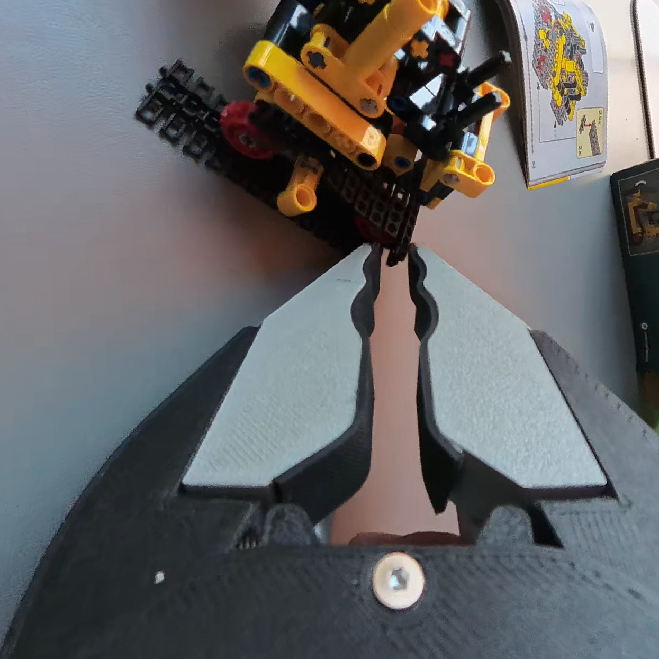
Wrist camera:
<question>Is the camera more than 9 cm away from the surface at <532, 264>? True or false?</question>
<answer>True</answer>
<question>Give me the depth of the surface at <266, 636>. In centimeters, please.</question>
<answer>5.0 cm</answer>
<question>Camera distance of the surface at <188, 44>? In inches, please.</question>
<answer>4.9 in</answer>
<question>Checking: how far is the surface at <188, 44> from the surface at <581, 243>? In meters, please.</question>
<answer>0.230 m</answer>
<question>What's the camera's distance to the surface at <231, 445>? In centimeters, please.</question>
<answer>7.5 cm</answer>
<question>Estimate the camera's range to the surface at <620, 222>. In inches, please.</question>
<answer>10.4 in</answer>
